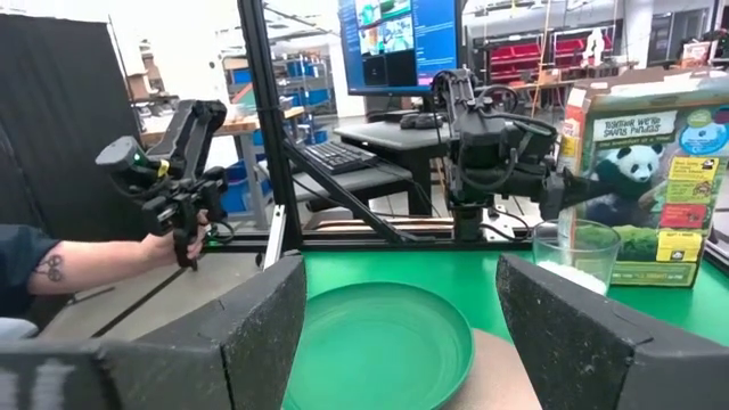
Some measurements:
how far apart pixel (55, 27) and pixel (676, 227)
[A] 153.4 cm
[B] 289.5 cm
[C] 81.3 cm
[B]
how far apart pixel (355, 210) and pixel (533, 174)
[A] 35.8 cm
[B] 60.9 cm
[A]
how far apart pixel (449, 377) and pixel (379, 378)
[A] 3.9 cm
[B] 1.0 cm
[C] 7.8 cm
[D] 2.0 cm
[C]
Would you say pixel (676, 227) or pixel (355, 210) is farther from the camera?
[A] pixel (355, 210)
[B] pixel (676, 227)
[A]
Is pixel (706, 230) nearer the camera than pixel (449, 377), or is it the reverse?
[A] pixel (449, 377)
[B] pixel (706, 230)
[A]
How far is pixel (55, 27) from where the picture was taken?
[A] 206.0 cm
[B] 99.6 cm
[A]
